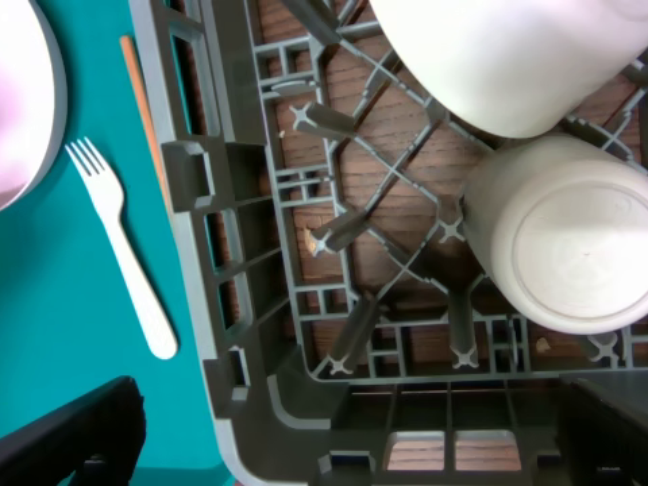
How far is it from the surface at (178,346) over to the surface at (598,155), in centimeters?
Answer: About 28.4 cm apart.
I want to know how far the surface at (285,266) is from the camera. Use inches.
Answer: Estimated at 10.5 in.
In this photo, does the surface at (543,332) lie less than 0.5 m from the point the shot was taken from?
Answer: Yes
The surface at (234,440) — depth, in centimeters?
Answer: The depth is 20.1 cm.
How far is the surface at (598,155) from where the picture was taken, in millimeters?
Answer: 133 mm or so.
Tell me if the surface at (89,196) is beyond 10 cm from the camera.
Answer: Yes
